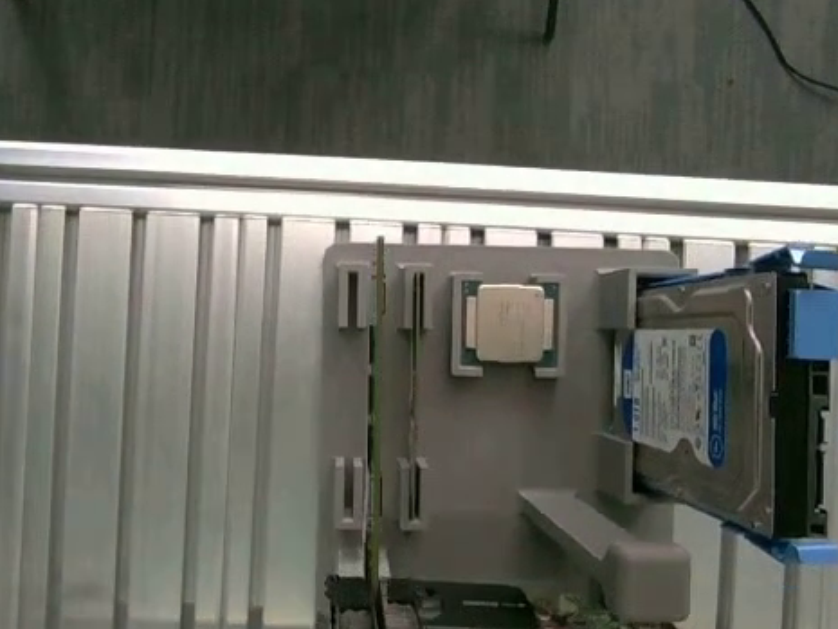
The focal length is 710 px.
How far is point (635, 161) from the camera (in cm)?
127.5
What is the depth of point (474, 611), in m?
0.352
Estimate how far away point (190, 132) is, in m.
1.249
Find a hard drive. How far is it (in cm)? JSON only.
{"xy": [728, 354], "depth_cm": 29.3}
